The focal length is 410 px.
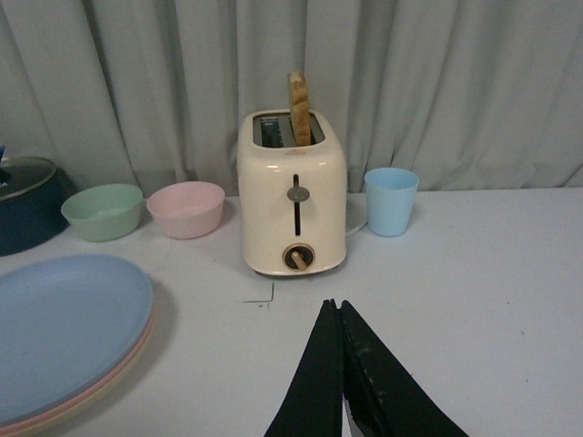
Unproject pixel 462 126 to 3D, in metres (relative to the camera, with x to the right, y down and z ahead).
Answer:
(0.273, -0.147, 0.649)

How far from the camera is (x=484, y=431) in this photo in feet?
1.13

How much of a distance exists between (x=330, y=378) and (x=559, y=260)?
0.59 m

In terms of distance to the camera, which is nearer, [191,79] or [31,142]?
[191,79]

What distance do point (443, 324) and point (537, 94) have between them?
407 millimetres

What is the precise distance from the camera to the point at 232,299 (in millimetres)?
487

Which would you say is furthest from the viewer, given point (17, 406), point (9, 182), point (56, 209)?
point (56, 209)

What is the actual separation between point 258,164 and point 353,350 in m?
0.38

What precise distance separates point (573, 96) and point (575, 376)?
0.44 m

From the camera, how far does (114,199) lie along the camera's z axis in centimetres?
67.5

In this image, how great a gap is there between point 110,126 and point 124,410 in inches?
17.22

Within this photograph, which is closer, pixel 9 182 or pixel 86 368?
pixel 86 368

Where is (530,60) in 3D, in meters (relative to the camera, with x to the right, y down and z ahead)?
(0.349, -0.230, 0.592)

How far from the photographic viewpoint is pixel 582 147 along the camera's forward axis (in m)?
0.68

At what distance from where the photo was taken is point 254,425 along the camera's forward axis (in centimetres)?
34.6

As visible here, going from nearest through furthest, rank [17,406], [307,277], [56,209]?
1. [17,406]
2. [307,277]
3. [56,209]

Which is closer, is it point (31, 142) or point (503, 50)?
point (503, 50)

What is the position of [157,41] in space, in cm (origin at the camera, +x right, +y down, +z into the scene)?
(-18.6, -24.5, 55.7)

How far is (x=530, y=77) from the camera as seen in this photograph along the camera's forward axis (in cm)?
60.7

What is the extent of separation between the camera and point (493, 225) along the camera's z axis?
2.056 ft

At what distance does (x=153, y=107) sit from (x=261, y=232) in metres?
0.30

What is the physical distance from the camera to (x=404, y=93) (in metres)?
0.61

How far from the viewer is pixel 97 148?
0.65 meters
